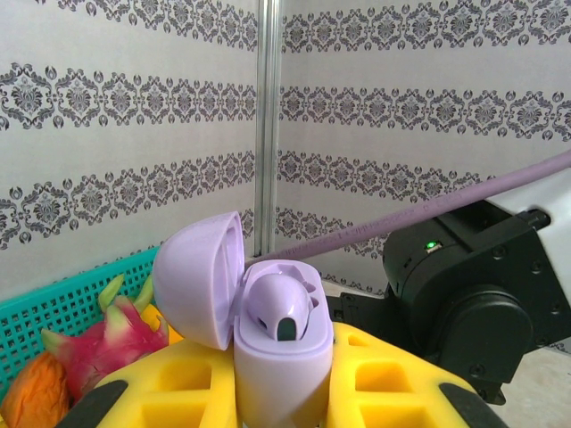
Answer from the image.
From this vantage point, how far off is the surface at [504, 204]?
about 16cm
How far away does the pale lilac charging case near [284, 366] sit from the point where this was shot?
about 6cm
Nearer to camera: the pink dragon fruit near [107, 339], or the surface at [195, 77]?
the pink dragon fruit near [107, 339]
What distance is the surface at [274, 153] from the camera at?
about 79cm
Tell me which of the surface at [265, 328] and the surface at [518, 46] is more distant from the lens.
the surface at [518, 46]
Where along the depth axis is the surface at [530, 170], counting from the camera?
about 16cm
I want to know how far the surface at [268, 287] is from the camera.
about 7cm
